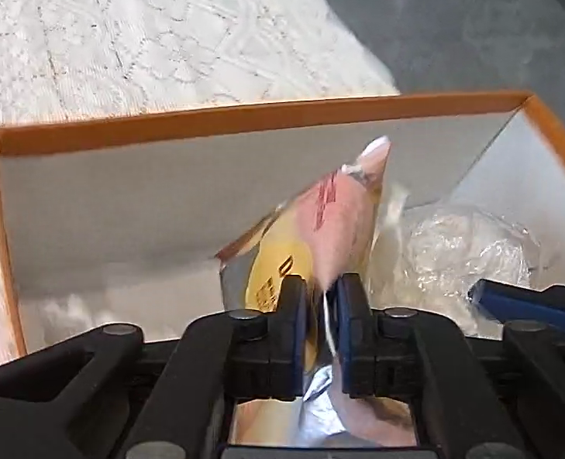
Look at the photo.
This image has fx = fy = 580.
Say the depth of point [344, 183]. 15.1cm
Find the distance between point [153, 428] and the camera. 7.0cm
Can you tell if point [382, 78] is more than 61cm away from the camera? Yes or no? No
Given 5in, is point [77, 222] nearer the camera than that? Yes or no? No
